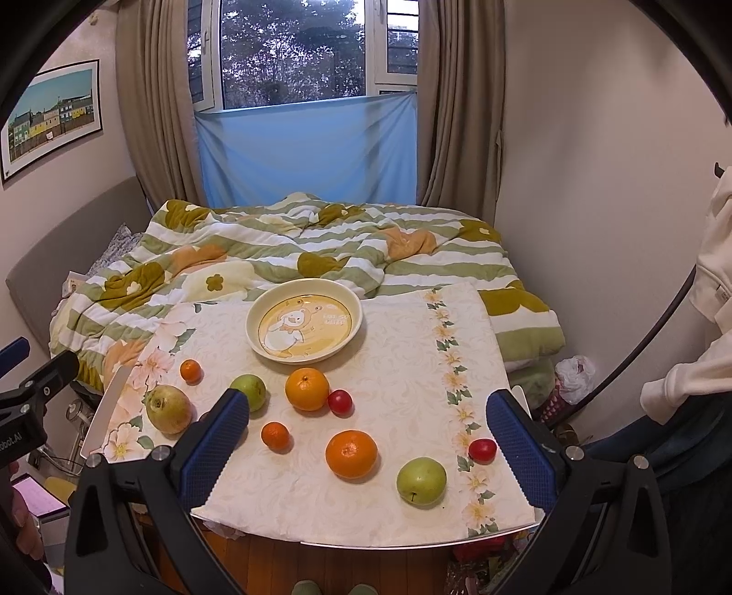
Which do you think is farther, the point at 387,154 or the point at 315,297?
the point at 387,154

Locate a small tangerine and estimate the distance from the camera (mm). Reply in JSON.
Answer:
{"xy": [191, 371], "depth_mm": 373}

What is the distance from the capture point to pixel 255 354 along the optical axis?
43.4 centimetres

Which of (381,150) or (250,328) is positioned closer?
(250,328)

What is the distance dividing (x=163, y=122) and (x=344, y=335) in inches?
64.70

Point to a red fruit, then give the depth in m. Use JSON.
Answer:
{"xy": [340, 402], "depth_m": 0.347}

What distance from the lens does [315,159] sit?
1435 millimetres

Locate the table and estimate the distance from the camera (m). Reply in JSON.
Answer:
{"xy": [403, 366], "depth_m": 0.416}

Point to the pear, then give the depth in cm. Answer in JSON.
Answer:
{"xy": [168, 408], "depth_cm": 29.1}

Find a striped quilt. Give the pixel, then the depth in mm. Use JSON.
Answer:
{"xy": [284, 256], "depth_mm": 953}

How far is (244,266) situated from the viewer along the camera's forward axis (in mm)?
895

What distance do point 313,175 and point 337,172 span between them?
0.14 meters

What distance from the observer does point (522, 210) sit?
1.07m

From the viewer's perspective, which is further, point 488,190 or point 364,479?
point 488,190

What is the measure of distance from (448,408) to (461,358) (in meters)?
0.10

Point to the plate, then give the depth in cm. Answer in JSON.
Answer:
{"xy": [304, 327], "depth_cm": 47.1}

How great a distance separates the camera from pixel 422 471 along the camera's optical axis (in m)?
0.26

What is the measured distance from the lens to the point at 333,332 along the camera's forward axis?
0.46 m

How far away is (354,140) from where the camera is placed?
4.510ft

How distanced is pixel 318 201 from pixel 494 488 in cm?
140.4

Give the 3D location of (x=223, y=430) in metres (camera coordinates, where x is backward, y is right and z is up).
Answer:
(-0.086, -0.052, -0.043)

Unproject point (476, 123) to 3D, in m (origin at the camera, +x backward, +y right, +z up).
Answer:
(-1.120, 0.565, 0.972)

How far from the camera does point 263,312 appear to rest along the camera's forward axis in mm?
489
